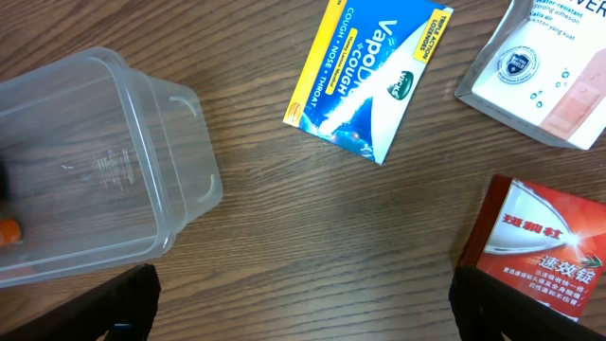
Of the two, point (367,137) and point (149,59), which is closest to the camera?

Point (367,137).

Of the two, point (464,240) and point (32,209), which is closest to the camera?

Point (464,240).

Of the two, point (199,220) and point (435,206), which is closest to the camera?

Point (435,206).

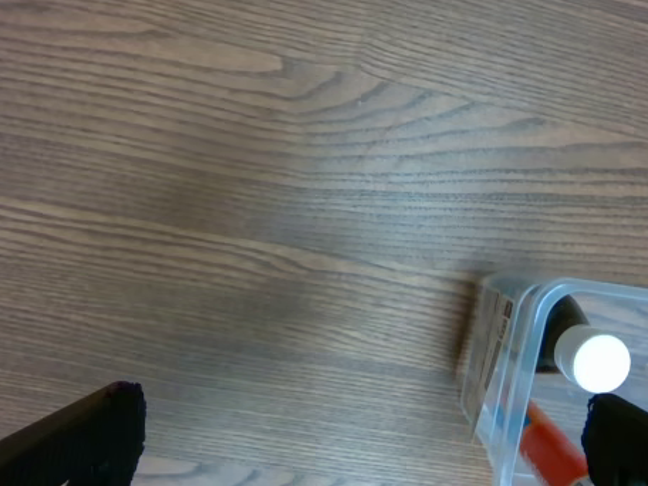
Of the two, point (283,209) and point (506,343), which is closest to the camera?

Point (506,343).

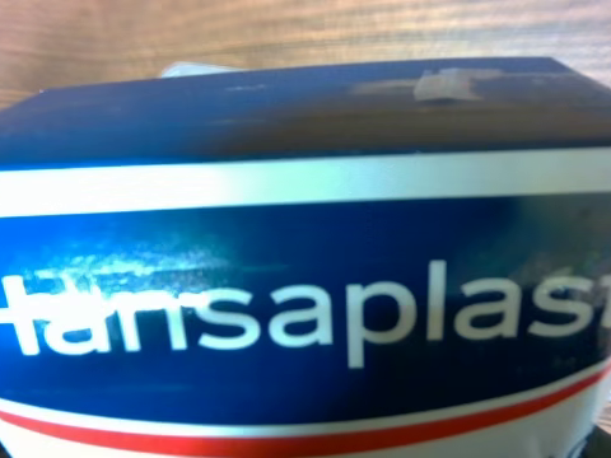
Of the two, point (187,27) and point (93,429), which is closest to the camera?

Point (93,429).

